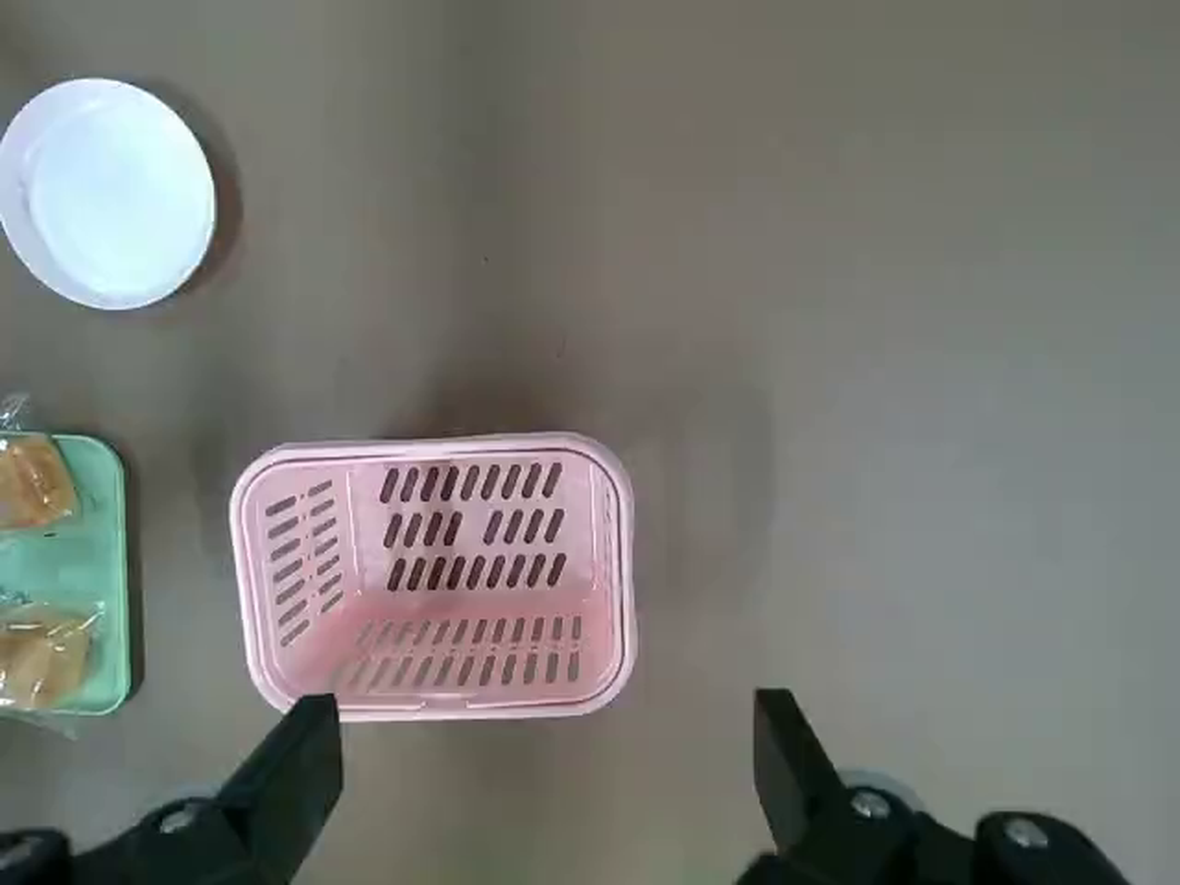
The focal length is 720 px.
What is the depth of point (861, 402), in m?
0.610
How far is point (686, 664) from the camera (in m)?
0.650
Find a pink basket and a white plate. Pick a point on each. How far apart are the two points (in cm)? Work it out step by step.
Pink basket: pixel (439, 579), depth ≈ 64.5 cm
White plate: pixel (107, 203), depth ≈ 60.2 cm
Offset in the image plane ≈ 42.7 cm
Depth offset = 64.5 - 60.2 = 4.3 cm
Total distance = √(offset in the image plane² + depth offset²) = √(42.7² + 4.3²) = 42.9 cm
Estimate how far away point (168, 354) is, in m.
0.625
